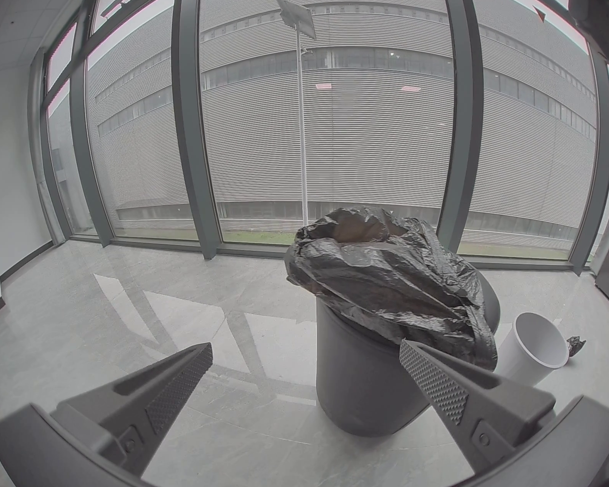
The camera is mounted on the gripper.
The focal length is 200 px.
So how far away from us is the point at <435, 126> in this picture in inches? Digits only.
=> 29.7
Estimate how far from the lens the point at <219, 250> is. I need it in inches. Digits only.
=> 48.1
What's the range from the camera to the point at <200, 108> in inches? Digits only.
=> 36.3
